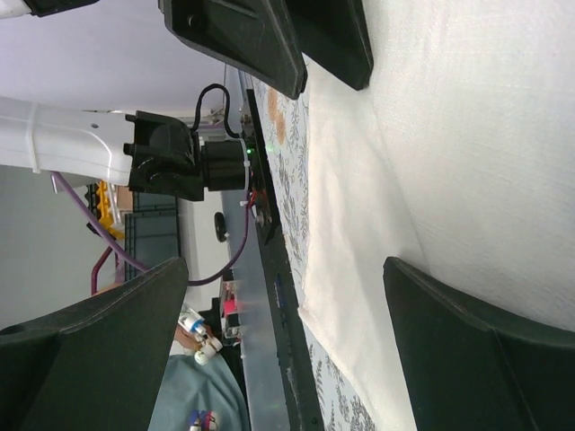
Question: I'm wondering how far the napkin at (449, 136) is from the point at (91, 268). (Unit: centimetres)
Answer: 271.7 centimetres

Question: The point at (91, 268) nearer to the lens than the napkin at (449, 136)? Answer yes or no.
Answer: No

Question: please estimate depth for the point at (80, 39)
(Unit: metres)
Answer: 0.567 metres

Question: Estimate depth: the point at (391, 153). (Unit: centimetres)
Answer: 15.0 centimetres

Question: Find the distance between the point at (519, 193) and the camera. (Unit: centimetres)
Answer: 9.5 centimetres

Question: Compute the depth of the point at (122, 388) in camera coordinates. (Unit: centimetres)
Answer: 9.2 centimetres

